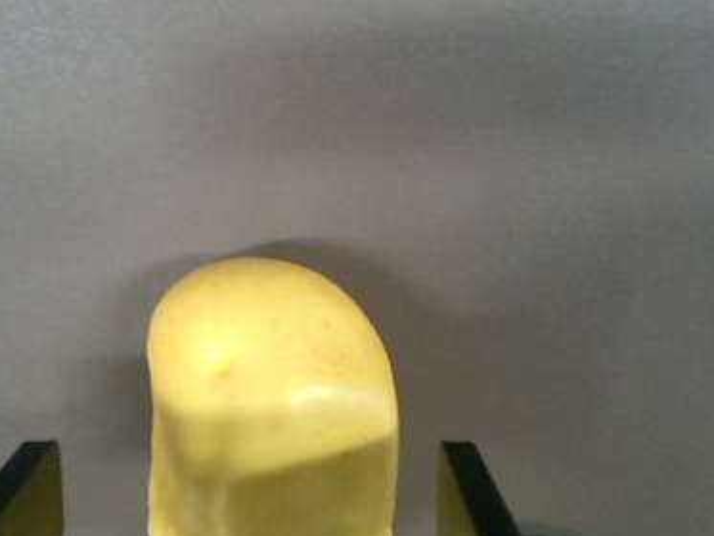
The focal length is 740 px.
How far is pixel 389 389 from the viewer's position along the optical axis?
16.9 cm

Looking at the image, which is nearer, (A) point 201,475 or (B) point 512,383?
(A) point 201,475

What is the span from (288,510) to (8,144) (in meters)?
0.107

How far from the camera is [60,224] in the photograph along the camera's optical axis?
178 mm

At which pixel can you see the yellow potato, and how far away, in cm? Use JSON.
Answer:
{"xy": [274, 487], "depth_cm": 15.7}

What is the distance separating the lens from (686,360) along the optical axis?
0.206 m

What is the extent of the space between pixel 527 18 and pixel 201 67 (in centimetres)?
7.8

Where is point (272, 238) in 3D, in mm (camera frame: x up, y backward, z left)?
(8, -185, 21)

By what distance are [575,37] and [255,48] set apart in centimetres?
7.6

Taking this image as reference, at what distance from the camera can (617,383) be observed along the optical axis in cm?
20.6

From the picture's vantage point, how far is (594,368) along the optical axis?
0.204 metres

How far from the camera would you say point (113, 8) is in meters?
0.165

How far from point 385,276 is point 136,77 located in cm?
7.9

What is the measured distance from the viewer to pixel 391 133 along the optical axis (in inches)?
7.09

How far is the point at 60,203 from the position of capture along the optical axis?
6.96 inches

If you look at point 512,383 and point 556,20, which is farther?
point 512,383

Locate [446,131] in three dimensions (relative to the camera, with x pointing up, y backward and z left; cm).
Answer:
(3.4, -18.1, -2.2)

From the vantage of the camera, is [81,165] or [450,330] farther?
[450,330]
